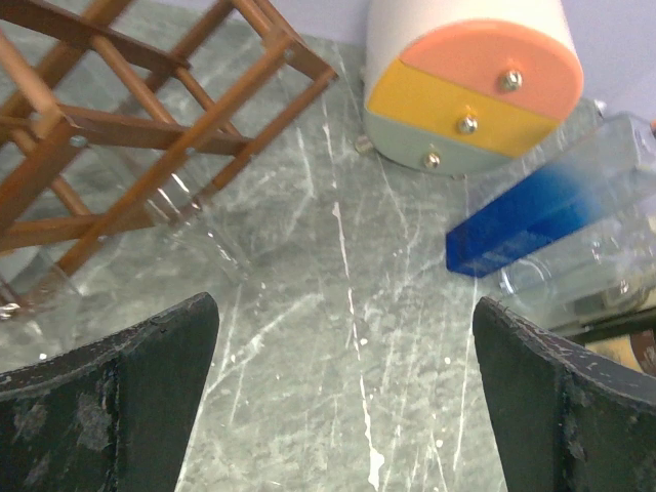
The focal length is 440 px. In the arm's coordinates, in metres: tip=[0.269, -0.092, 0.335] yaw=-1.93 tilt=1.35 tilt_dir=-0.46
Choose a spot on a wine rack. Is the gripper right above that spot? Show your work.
Wine rack: at (51, 128)
Where the gripper would land: (212, 399)
Gap right in the picture ~ -0.128 m
Gap up in the picture ~ 0.106 m
Picture right, in the arm's axes = (cos(yaw), sin(yaw)) = (cos(-1.93), sin(-1.93)) = (-0.352, -0.936)
Picture up, in the arm's axes = (-sin(yaw), cos(yaw)) = (0.936, -0.352)
Move = gap right * picture right + gap up * picture up = -0.128 * (-0.352, -0.936) + 0.106 * (0.936, -0.352) = (0.144, 0.082) m
New position = tip + move = (0.269, -0.092) + (0.144, 0.082) = (0.413, -0.010) m
Distance to move = sqrt(0.144**2 + 0.082**2) = 0.166 m
Lined up (within 0.02 m)? 0.166 >= 0.02, so no
